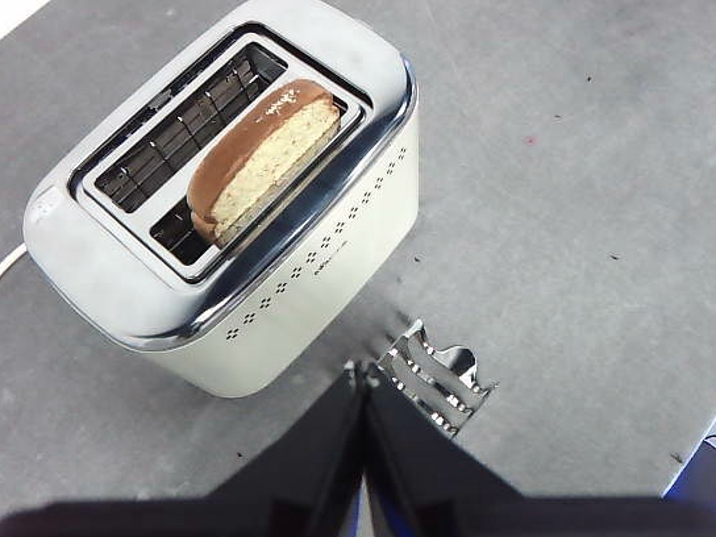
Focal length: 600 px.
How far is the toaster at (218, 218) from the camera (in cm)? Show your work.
True size: about 24.9 cm
Endpoints: (103, 334), (391, 46)
Size in the image = sqrt((391 - 103)^2 + (334 - 46)^2) = 407 px
Depth = focal length * true size / size in the image = 600 * 24.9 / 407 = 36.7 cm
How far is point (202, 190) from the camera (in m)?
0.31
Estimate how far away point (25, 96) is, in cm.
64.0
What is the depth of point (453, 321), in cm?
49.8
